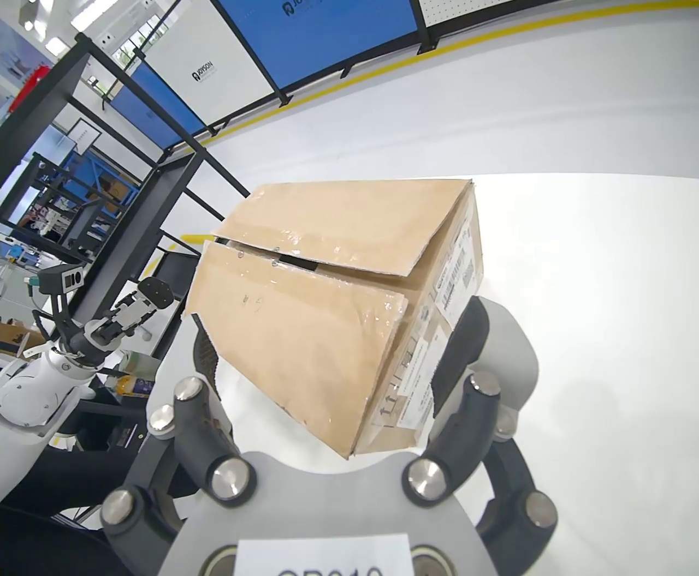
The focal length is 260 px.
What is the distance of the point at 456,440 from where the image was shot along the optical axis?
6.3 cm

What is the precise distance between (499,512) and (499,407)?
2.6cm

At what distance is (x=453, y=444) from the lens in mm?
62

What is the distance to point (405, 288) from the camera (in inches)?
8.18

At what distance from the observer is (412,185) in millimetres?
248

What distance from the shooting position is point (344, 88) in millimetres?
2217

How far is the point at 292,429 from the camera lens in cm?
38.9

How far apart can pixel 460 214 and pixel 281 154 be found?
2341 mm

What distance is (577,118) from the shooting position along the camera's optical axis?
1051 mm

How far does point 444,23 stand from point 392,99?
637mm

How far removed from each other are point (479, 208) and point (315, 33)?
2543 millimetres

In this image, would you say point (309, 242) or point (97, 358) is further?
point (97, 358)

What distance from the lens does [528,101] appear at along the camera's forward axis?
1216 mm

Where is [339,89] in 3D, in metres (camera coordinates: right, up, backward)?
(-0.035, 1.700, -2.249)

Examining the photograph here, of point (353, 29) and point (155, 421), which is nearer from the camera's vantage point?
point (155, 421)

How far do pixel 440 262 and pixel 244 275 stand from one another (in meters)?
0.208

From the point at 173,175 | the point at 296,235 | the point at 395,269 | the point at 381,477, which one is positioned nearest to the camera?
the point at 381,477

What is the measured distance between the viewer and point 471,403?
2.68 inches

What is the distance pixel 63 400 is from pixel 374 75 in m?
2.595

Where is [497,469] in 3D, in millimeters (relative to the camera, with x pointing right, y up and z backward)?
(45, -53, -74)

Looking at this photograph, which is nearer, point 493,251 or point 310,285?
point 310,285

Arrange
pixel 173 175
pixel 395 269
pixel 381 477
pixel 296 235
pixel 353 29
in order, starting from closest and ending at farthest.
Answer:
pixel 381 477, pixel 395 269, pixel 296 235, pixel 173 175, pixel 353 29

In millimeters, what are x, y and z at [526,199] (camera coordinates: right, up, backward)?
(252, 116, -353)
